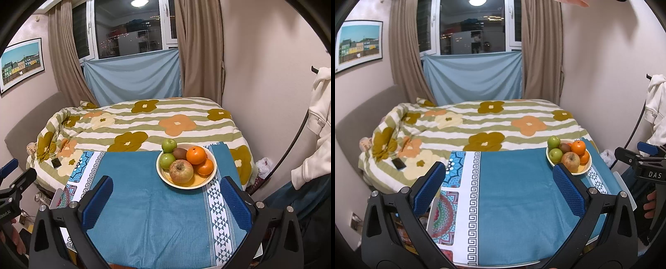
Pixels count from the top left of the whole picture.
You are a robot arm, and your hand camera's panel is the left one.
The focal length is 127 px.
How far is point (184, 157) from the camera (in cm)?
39.7
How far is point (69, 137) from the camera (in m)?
0.944
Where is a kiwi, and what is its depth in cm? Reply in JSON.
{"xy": [179, 153], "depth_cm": 40.0}
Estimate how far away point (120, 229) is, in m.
0.271
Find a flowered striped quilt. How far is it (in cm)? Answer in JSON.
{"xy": [144, 124], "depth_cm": 100.8}
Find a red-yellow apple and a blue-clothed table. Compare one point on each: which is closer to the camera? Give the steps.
Red-yellow apple: pixel (181, 171), depth ≈ 34.6 cm
Blue-clothed table: pixel (148, 216), depth ≈ 30.4 cm
Compare the depths: 30.4 < 34.6
Closer to the camera: blue-clothed table
